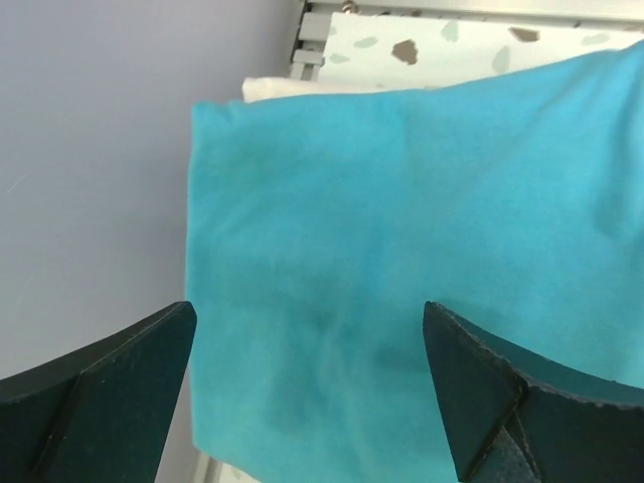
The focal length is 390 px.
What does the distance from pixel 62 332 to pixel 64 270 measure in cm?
3.6

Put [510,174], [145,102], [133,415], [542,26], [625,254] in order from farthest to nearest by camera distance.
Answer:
[542,26] → [145,102] → [510,174] → [625,254] → [133,415]

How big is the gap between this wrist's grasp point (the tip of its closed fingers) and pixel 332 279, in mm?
59

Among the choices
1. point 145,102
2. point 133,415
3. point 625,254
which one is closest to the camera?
point 133,415

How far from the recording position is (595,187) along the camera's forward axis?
18.1 cm

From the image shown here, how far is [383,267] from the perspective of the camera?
0.20 metres

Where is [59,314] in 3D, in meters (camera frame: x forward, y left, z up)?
(0.204, 0.141, -0.037)

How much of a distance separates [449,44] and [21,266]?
271mm

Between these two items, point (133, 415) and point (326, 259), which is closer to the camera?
point (133, 415)

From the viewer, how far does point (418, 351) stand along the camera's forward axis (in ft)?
0.62

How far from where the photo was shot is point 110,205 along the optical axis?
21.4 cm

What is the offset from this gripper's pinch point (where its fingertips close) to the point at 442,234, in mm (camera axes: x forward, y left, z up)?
(47, -65, 29)

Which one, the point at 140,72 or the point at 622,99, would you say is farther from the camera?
the point at 140,72

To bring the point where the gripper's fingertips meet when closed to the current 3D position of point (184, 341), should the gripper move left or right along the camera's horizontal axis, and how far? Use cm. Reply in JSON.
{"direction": "left", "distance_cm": 4.2}

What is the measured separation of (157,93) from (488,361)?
0.22 metres

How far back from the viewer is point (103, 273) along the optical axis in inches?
8.75

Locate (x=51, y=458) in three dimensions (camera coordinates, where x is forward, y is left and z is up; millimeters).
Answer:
(71, 50, -39)

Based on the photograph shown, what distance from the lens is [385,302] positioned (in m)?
0.20

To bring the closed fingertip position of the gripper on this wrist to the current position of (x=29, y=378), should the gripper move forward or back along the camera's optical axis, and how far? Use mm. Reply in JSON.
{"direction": "back", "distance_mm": 70}

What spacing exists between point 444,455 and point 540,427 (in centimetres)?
13.0

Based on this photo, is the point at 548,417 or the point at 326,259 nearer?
the point at 548,417

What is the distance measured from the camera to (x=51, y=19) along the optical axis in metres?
0.17

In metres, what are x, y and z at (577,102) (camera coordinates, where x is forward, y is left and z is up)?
(0.192, -0.123, 0.071)

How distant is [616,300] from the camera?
16.8 centimetres

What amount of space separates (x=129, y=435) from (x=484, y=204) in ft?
0.57

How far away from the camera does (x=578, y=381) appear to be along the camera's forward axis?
2.93 inches

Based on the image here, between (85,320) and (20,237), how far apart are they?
0.06 m
